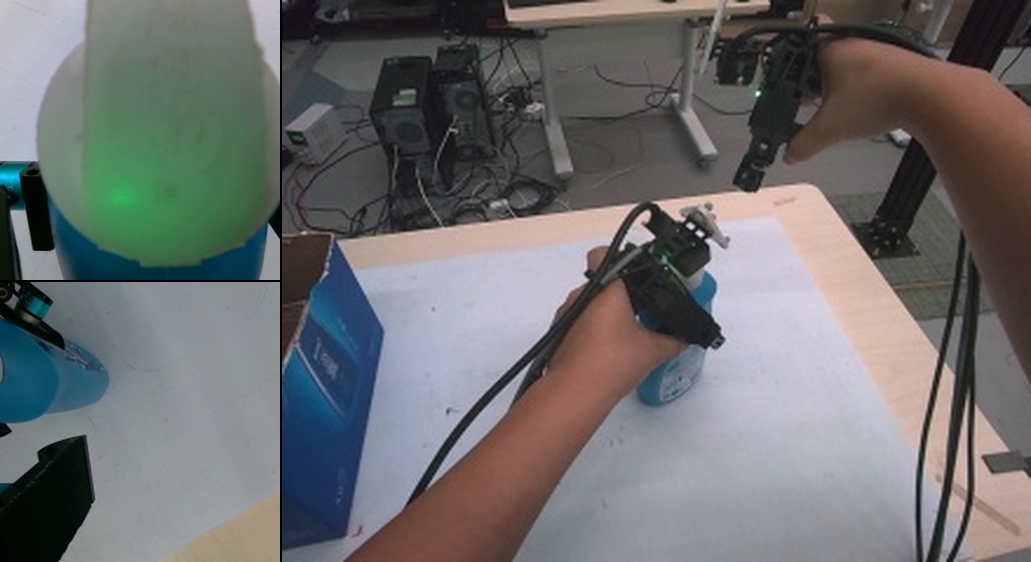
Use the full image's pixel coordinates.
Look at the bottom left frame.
1. Estimate depth: the bottle at (26,376). (Unit: m) Round it.
0.17 m
2. What depth does the camera see the spot at pixel (124,398) at? (Unit: m) Round it.
0.33 m
3. i need the depth for the spot at pixel (169,473)
(Unit: m) Round it.
0.34 m
4. How far into the scene is the spot at pixel (203,448), counting from the camera? (Unit: m) Round it.
0.33 m
